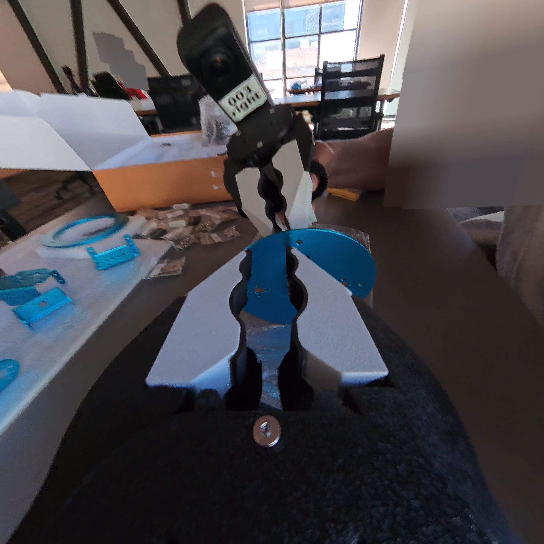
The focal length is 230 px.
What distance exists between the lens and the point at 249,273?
0.12 meters

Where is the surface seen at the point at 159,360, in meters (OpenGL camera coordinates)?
(-0.034, -0.027, -0.068)

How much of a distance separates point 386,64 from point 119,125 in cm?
614.8

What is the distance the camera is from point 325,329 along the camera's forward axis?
7.9cm

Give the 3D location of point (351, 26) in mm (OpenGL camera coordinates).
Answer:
(1582, 4909, -4558)

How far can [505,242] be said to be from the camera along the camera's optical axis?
0.29m

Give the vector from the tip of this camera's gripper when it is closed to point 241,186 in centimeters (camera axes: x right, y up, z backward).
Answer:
(-2.8, 6.4, -5.6)

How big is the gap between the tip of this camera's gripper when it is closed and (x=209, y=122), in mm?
612

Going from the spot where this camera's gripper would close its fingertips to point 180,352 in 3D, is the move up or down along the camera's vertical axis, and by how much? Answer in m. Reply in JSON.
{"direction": "down", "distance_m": 0.040}

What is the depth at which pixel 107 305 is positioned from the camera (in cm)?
27.2

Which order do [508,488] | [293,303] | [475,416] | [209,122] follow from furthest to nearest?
[209,122], [475,416], [508,488], [293,303]

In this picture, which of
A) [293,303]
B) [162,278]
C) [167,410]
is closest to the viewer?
[167,410]

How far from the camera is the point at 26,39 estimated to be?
471.6cm

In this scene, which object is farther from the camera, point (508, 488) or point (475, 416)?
point (475, 416)

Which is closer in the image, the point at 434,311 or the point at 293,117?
the point at 293,117

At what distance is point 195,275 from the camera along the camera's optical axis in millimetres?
306

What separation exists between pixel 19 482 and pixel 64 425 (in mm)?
34

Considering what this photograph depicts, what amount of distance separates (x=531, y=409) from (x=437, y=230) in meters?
0.25

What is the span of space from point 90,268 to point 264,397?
0.31 metres

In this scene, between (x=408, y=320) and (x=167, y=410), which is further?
(x=408, y=320)

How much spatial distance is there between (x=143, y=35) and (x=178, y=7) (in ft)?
2.96

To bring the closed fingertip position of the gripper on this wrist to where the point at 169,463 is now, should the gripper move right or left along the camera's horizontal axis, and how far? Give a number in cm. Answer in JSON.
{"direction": "left", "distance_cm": 2.0}

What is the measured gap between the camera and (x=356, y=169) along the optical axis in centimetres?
41.4

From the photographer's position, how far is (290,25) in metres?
4.69

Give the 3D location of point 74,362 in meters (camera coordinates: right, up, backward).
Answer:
(-0.191, -0.087, -0.221)

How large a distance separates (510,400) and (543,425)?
0.063ft

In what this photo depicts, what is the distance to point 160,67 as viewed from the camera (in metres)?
4.99
